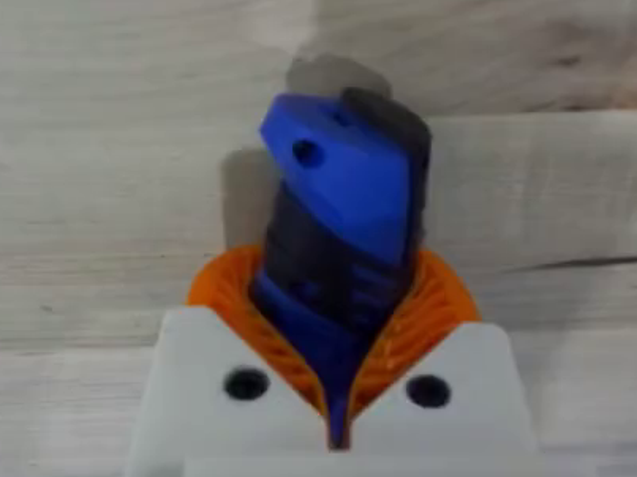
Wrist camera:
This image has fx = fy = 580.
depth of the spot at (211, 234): 19.1 cm
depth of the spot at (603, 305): 22.2 cm
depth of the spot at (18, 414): 24.4 cm
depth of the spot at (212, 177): 17.9 cm
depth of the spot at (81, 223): 19.0 cm
